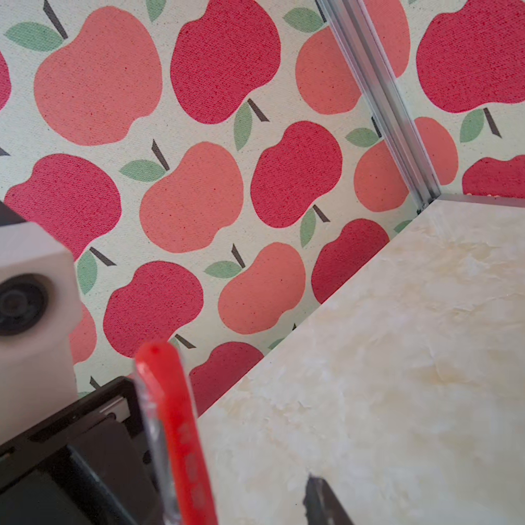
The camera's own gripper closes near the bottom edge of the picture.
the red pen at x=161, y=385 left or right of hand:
Left
